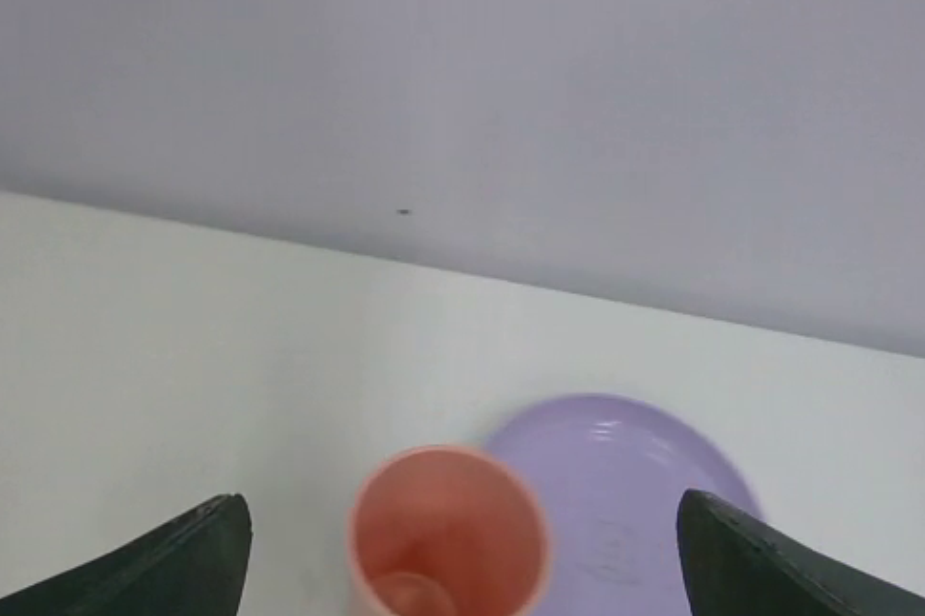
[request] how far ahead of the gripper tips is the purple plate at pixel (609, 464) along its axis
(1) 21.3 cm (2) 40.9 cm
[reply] 1
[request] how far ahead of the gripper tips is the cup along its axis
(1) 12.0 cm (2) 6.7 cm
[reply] 1
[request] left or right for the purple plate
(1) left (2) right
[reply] 2
